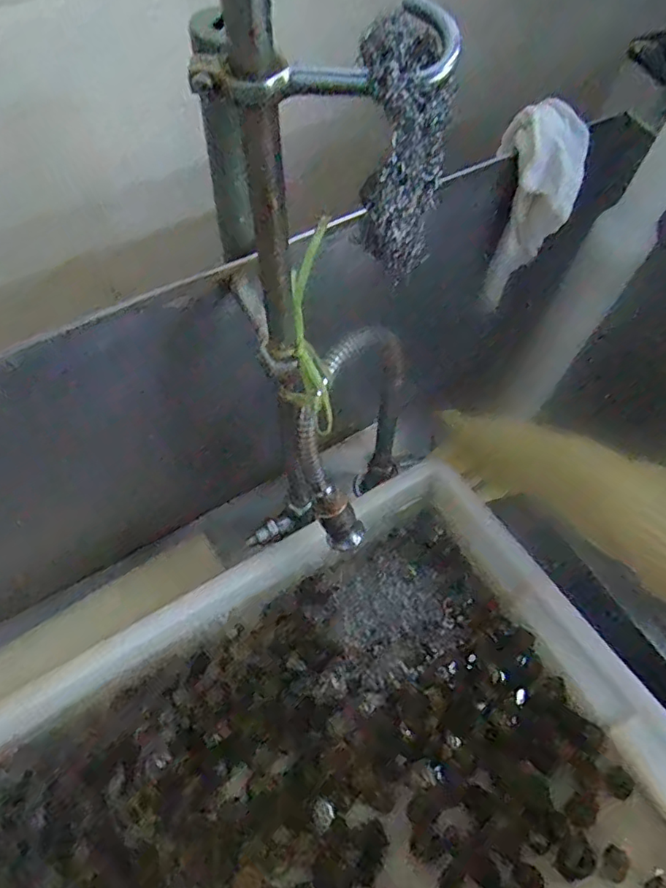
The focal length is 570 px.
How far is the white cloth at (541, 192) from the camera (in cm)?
49.1
